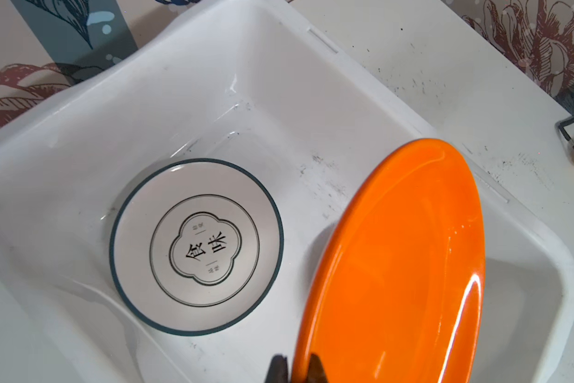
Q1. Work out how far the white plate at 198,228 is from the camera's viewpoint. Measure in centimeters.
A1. 35.7

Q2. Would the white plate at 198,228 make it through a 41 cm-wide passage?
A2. yes

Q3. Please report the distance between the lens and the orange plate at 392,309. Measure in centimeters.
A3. 14.4

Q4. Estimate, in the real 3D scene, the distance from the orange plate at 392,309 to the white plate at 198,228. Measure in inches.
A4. 10.4

